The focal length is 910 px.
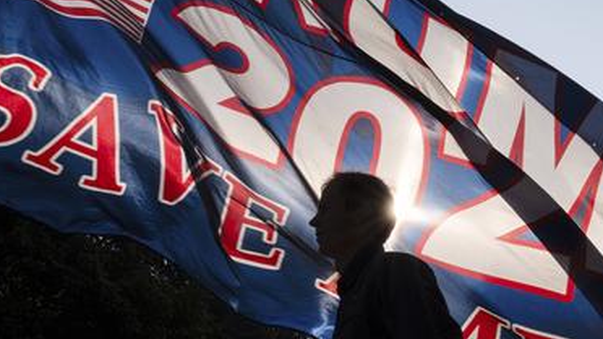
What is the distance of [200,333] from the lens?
25861mm

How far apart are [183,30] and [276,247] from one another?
4.55 ft

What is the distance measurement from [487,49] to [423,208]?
1.26 meters

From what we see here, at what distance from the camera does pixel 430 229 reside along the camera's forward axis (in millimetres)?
4923

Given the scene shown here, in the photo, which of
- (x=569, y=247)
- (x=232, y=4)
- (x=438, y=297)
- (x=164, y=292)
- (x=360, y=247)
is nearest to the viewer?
(x=438, y=297)

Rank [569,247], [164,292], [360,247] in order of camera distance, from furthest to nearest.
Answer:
[164,292]
[569,247]
[360,247]

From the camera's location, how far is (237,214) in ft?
16.0

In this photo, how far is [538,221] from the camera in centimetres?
464

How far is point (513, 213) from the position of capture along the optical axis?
4.85m

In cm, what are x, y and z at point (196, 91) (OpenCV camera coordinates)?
(-59, -44, 515)

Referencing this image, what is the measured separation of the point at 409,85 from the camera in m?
5.19

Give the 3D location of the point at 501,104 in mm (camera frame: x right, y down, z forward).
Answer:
(1218, -394, 5543)

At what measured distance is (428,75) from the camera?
5.23 metres

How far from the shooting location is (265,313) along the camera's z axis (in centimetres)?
466

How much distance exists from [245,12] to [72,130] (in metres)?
1.29

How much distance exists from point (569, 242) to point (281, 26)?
2072mm

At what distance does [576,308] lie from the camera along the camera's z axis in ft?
15.0

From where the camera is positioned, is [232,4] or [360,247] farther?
[232,4]

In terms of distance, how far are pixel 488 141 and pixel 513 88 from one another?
484 millimetres

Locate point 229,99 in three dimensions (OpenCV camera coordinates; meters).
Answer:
(-0.41, -0.39, 5.20)

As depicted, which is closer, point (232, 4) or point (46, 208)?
point (46, 208)

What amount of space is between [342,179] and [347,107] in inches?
98.2

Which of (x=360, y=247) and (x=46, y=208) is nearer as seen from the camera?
(x=360, y=247)
